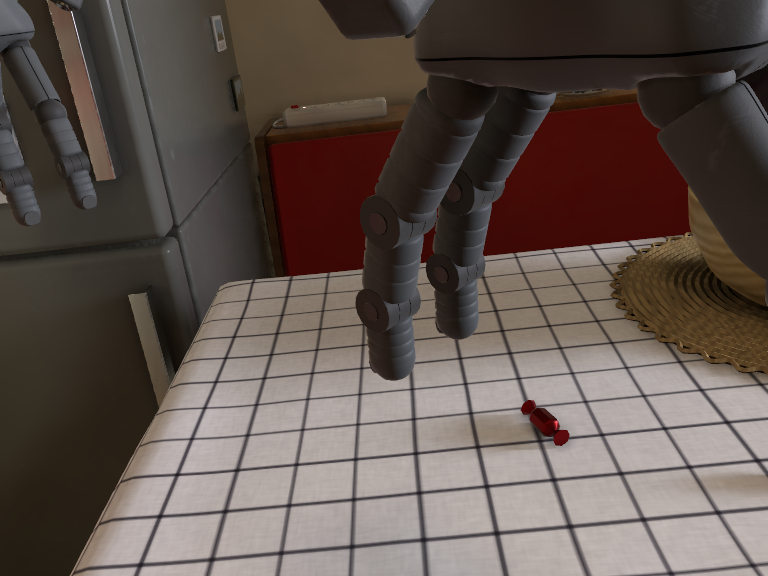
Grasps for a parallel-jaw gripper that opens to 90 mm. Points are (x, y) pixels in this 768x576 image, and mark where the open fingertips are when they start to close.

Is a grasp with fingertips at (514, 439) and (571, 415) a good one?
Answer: Yes

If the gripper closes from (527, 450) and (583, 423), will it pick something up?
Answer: Yes

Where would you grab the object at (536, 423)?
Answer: [[527, 438], [568, 424]]

